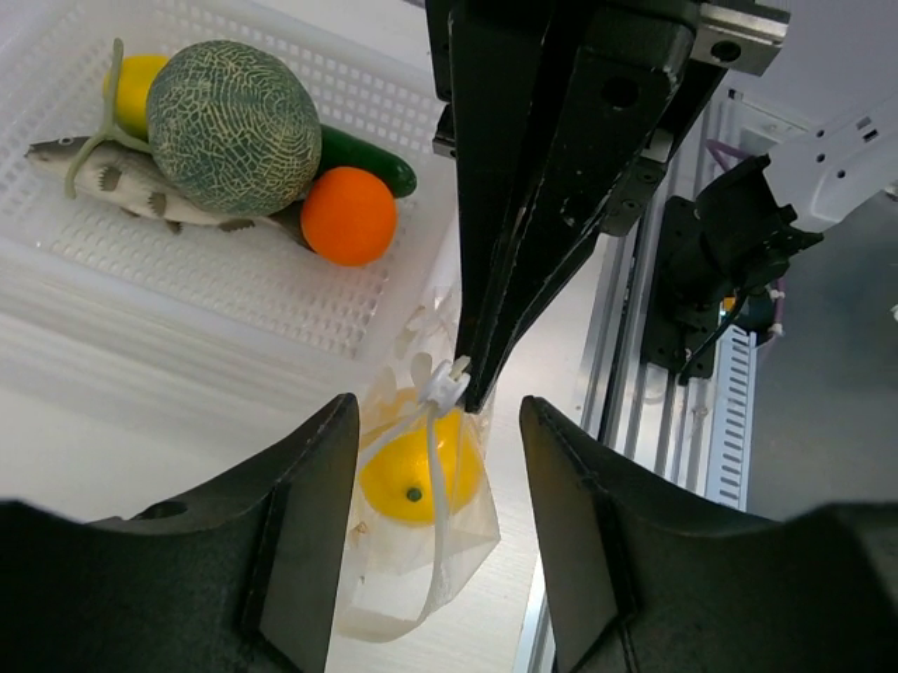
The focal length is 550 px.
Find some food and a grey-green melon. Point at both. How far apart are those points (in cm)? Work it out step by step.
Food: at (351, 213), depth ≈ 40.9 cm
Grey-green melon: at (232, 118), depth ≈ 34.8 cm
Difference in the image plane ≈ 8.1 cm
Depth difference = 40.9 - 34.8 = 6.1 cm
Straight-line distance = sqrt(difference in the image plane^2 + depth difference^2) = sqrt(8.1^2 + 6.1^2) = 10.1 cm
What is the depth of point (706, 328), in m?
0.515
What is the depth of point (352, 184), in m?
0.412
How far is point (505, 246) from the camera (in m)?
0.155
